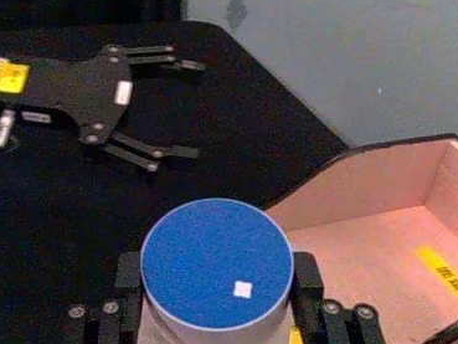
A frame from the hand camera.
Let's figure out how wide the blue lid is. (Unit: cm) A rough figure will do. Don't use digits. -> five centimetres
